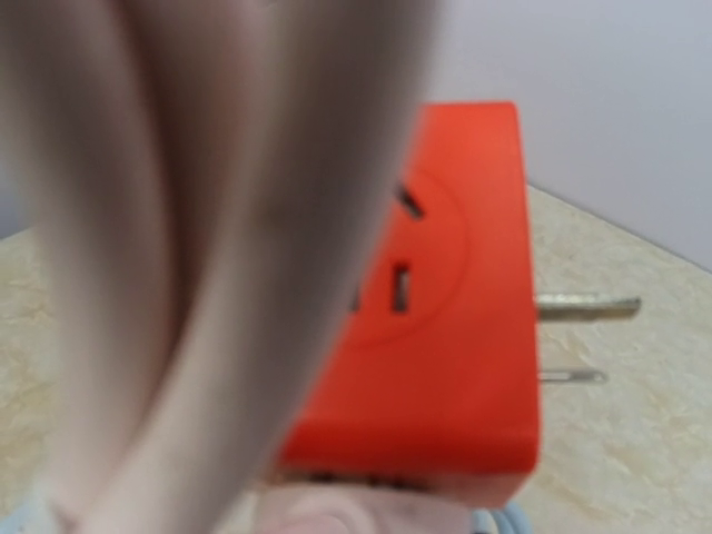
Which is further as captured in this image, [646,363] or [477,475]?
[646,363]

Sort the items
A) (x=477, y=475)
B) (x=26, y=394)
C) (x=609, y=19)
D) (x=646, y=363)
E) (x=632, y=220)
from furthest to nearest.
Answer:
1. (x=632, y=220)
2. (x=609, y=19)
3. (x=646, y=363)
4. (x=26, y=394)
5. (x=477, y=475)

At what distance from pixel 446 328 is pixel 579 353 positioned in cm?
38.8

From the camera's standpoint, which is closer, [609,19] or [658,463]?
[658,463]

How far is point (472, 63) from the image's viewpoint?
0.623 metres

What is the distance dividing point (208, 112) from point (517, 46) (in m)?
0.568

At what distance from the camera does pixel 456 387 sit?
0.223 feet

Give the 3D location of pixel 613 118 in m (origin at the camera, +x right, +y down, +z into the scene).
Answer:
(0.265, -0.150, 0.531)

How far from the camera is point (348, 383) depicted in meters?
0.070

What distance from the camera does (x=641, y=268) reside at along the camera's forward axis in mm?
512

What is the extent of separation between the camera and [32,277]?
1.478ft

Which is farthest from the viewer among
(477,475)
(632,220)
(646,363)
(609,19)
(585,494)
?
(632,220)

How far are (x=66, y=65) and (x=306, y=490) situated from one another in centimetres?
7.9

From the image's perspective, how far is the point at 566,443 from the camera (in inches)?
13.83

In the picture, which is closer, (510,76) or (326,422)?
(326,422)

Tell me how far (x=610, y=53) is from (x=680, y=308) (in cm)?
25.2

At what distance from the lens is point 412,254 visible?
0.077 metres

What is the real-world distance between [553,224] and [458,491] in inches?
20.96

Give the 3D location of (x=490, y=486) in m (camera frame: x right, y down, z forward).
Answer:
(0.019, 0.029, 0.071)

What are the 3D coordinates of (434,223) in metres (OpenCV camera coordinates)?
(0.012, -0.006, 0.079)

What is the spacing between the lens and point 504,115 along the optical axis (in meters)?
0.085

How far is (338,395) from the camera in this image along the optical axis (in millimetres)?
70
